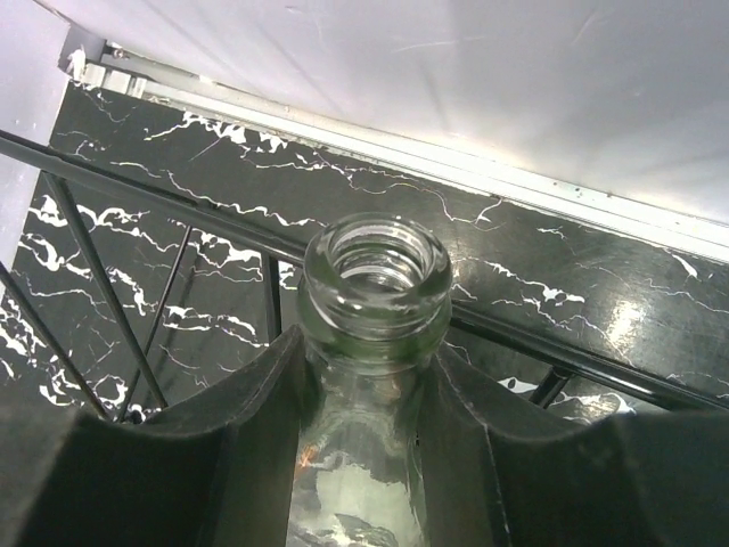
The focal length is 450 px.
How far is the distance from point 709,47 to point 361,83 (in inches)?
6.58

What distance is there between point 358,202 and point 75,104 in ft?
0.931

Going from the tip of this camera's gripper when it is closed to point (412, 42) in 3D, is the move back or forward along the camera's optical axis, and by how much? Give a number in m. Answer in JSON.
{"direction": "forward", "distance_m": 0.030}

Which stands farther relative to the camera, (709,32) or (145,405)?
(145,405)

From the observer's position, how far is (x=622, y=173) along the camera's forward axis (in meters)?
0.252

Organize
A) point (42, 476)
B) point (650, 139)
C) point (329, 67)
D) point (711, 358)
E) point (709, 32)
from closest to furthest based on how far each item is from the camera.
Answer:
1. point (42, 476)
2. point (709, 32)
3. point (650, 139)
4. point (329, 67)
5. point (711, 358)

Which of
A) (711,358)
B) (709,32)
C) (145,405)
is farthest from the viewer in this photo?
(145,405)

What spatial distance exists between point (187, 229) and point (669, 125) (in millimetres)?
325

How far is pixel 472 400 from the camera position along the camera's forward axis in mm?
85

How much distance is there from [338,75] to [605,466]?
250 millimetres

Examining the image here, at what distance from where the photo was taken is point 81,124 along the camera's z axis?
0.397m

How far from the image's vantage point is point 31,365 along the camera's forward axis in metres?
0.401

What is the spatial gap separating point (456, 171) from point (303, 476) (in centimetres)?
24.7

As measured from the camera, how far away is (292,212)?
1.136ft

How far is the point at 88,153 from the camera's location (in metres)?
0.394

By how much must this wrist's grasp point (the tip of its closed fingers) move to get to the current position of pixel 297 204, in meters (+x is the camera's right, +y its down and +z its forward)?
(-0.050, -0.076, 0.196)

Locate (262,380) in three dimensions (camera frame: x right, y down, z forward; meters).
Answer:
(-0.022, 0.022, 0.095)

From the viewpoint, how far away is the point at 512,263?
12.06 inches

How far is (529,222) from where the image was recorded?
305mm

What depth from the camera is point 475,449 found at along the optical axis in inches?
2.52

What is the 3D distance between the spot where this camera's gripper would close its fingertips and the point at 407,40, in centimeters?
12.0

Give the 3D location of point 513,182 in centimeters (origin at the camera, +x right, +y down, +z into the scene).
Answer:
(10.6, -6.8, 32.0)

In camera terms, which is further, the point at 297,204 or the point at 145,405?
the point at 145,405

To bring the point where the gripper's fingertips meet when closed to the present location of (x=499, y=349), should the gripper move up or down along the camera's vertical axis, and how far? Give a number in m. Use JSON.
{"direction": "down", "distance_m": 0.029}

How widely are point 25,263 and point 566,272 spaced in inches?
18.16

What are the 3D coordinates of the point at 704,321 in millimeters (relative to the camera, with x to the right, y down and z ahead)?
(214, 28, 278)

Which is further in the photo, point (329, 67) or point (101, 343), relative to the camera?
point (101, 343)
